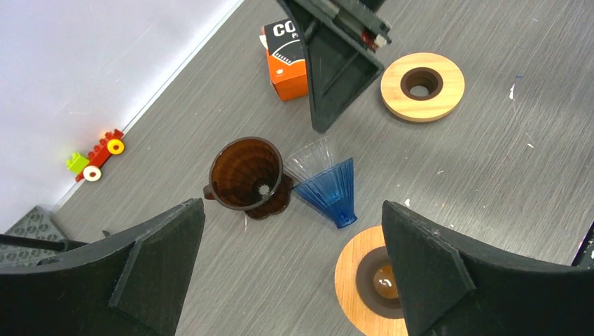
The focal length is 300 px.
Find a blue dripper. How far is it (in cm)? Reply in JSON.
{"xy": [326, 189], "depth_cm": 40.6}
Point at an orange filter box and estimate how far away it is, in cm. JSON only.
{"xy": [285, 57], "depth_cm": 50.0}
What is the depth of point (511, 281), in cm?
6.0
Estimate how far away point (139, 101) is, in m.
0.612
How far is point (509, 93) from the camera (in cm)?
44.9
